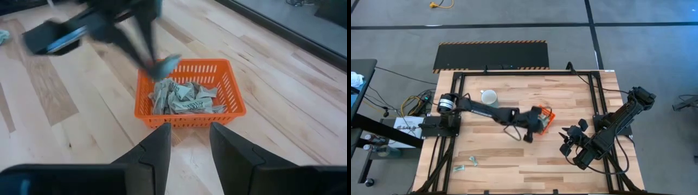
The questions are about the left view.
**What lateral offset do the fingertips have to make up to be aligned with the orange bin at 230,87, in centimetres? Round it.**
It's 8 centimetres to the right.

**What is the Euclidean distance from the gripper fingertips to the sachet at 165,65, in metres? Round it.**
The fingertips are 0.10 metres from the sachet at 165,65.

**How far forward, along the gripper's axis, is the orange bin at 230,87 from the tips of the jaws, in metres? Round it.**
The orange bin at 230,87 is 0.18 metres ahead.

